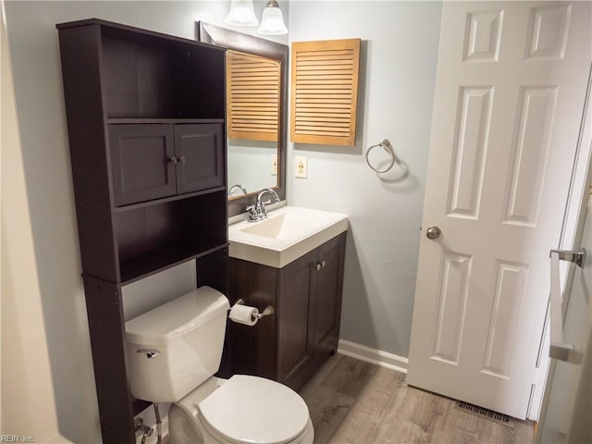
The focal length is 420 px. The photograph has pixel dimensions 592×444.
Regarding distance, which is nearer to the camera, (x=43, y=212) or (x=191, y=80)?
(x=43, y=212)

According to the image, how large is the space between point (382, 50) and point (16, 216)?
180 centimetres

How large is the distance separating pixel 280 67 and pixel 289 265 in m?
1.15

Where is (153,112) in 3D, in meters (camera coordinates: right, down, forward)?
(-0.54, -0.42, 1.60)

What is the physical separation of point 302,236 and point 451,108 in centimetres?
90

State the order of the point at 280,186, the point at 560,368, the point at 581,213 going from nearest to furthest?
the point at 560,368
the point at 581,213
the point at 280,186

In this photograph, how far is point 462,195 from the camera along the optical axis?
1981 mm

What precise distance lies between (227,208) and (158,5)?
809 mm

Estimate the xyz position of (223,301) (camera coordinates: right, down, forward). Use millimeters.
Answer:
(-301, 328, 1739)

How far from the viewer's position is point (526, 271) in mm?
1933

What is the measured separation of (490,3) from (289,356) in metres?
1.81

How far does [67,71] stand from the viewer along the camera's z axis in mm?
1258

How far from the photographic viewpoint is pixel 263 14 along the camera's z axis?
6.74 feet

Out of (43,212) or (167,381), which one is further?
(167,381)

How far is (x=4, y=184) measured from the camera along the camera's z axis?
1.19m

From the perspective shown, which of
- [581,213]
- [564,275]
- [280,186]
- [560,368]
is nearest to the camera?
[560,368]

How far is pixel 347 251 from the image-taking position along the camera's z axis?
251 cm

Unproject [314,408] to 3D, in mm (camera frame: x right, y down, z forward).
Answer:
(97, 954, 2148)

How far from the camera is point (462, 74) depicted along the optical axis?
1.87m

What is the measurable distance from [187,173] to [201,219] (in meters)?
0.32

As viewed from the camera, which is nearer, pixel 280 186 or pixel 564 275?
pixel 564 275

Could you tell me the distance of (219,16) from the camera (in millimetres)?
1880

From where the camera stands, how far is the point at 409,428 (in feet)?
6.66
